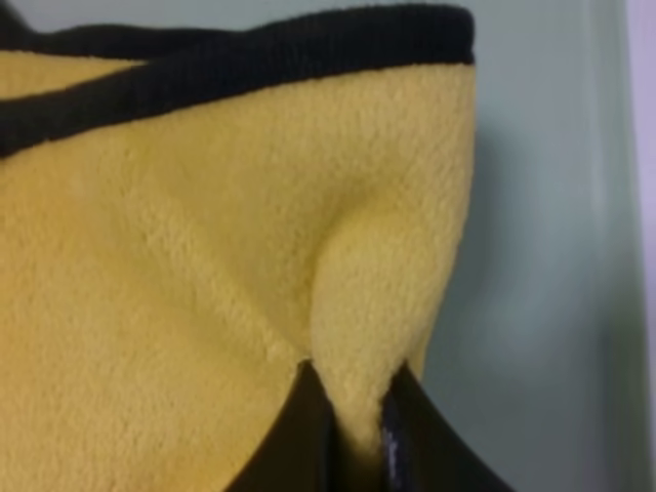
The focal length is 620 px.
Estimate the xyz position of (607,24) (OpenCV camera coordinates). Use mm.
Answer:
(98, -78, 222)

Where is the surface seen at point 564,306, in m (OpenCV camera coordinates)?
(0.081, 0.021, 0.217)

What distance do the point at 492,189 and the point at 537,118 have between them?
0.099 ft

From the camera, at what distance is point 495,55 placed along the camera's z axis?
21.0cm

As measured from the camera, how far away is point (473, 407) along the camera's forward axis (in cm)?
20.6

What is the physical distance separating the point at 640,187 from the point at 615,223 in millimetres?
15

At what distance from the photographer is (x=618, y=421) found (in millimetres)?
220

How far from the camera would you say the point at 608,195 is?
223 millimetres

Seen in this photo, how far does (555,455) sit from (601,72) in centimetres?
13.4

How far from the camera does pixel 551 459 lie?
21.4 centimetres

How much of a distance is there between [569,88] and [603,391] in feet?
0.346

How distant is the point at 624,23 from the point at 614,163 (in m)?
0.050

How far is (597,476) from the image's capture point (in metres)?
0.218

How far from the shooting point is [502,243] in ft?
0.691

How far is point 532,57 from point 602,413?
125mm

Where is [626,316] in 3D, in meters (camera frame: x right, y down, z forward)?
(0.104, 0.024, 0.222)

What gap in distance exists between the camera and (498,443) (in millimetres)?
209

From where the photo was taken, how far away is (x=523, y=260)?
21.3cm
